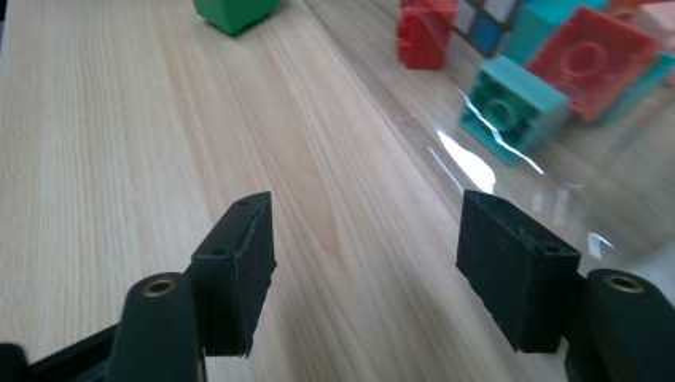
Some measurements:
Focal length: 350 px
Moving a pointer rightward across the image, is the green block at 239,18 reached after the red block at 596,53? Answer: No
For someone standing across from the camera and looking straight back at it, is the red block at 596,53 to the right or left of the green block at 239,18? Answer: Left
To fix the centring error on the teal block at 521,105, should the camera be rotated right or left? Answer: Right
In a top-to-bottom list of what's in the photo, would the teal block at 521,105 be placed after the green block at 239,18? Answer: Yes
